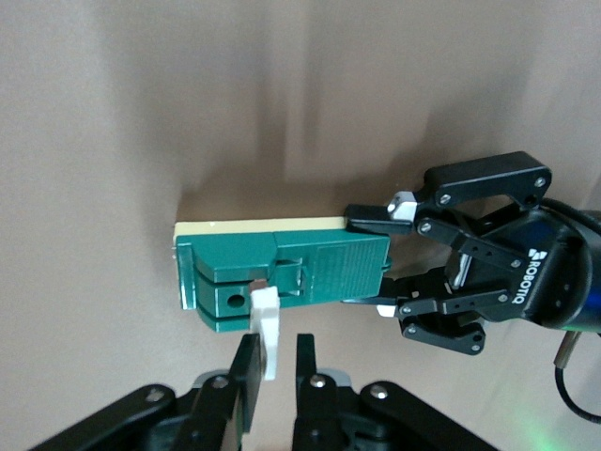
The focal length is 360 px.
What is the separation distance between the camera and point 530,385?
0.38 meters

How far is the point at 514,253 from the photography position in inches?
7.87

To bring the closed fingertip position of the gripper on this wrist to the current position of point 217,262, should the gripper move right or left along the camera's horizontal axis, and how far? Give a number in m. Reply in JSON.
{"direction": "left", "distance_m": 0.031}

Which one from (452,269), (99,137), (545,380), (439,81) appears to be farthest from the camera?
(545,380)

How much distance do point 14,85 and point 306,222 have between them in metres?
0.15

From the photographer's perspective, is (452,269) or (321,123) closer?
(321,123)

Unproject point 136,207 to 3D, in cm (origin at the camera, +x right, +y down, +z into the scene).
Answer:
(-9.0, -1.1, 19.5)

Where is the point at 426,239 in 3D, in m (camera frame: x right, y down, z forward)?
(0.086, 0.008, 0.252)

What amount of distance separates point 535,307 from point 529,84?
0.13 metres

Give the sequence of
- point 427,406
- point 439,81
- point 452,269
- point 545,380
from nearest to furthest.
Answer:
point 427,406 < point 439,81 < point 452,269 < point 545,380

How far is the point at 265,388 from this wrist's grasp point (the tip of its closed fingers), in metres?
0.15

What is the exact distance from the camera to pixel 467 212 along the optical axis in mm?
247

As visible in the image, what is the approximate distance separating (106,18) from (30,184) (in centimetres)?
8.9

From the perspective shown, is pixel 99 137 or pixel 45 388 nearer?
pixel 99 137

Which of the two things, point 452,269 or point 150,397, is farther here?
point 452,269

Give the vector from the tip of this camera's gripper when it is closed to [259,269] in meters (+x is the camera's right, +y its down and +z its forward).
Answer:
(-0.010, -0.039, 0.014)

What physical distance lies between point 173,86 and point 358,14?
9.5cm

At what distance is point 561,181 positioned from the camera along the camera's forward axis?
0.832ft

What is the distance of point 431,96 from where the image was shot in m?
0.20

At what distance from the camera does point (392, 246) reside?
0.25m

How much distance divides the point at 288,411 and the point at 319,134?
23.9cm

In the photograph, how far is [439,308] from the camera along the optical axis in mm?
226

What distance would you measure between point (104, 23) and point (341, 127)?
0.12 metres

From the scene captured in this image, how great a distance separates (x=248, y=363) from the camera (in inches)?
5.28

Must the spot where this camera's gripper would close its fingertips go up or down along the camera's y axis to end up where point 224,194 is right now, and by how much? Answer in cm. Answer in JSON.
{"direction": "up", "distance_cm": 7.8}

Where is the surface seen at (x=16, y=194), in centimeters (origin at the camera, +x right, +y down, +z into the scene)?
(-14.2, -1.6, 17.9)

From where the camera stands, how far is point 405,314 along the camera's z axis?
9.16 inches
